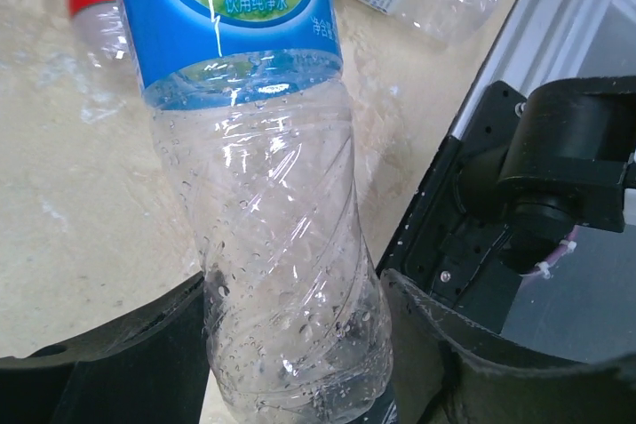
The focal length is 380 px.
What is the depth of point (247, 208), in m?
0.099
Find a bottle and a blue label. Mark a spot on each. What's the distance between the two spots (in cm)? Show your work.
Bottle: at (238, 59), depth ≈ 9.3 cm
Blue label: at (186, 30), depth ≈ 9.2 cm
Offset in the image plane ≈ 1.4 cm
Depth offset = 9.3 - 9.2 = 0.1 cm
Total distance = sqrt(offset in the image plane^2 + depth offset^2) = sqrt(1.4^2 + 0.1^2) = 1.4 cm
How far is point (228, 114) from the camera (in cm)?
9.7
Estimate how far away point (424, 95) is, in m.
0.343
